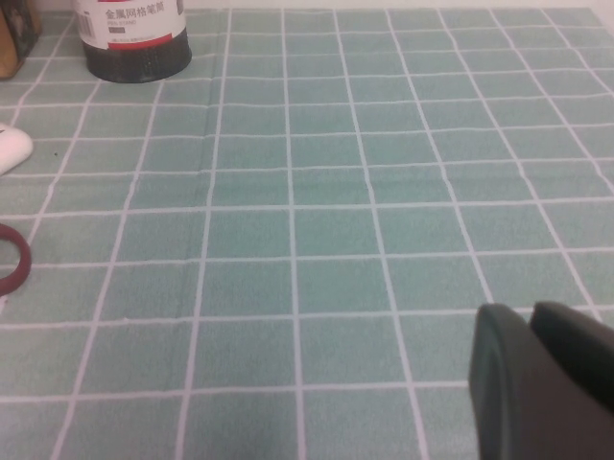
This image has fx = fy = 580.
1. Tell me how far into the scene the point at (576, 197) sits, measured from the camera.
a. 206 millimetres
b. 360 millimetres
b. 360 millimetres
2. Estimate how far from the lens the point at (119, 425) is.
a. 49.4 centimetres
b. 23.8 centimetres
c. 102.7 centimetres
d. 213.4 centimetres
b. 23.8 centimetres
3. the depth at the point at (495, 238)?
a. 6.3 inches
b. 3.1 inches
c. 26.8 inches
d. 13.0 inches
d. 13.0 inches
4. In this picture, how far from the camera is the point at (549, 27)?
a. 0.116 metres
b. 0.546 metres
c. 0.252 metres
b. 0.546 metres
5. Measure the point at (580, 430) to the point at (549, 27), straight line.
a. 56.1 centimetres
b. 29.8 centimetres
a. 56.1 centimetres
